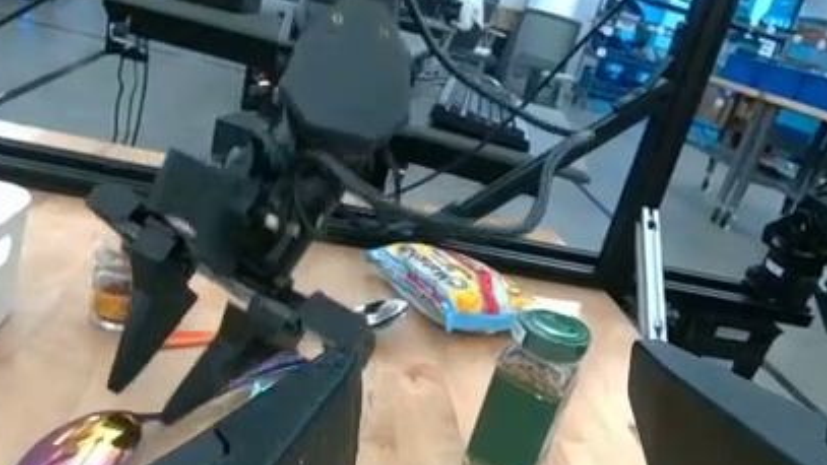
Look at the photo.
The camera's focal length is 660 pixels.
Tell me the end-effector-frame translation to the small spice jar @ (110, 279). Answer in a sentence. In the end effector's frame, the offset from the fingertips to the small spice jar @ (110, 279) is 22.1 cm left, 11.1 cm down and 30.1 cm forward.
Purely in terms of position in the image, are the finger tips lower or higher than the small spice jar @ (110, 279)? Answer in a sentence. In the image, the finger tips appear lower than the small spice jar @ (110, 279).
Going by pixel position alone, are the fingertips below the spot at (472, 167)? Yes.
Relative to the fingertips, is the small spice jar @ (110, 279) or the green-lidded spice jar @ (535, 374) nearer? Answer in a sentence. Comparing distances from the fingertips to the small spice jar @ (110, 279) and to the green-lidded spice jar @ (535, 374), the shorter one belongs to the green-lidded spice jar.
